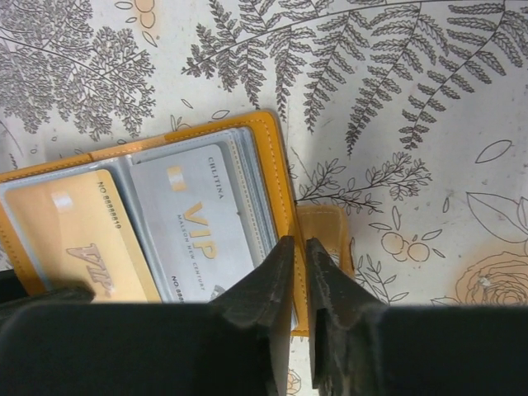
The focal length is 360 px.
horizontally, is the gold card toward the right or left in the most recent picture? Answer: left
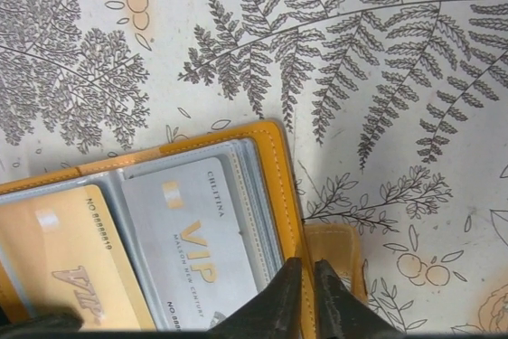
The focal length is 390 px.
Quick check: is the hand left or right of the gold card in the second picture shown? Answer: right
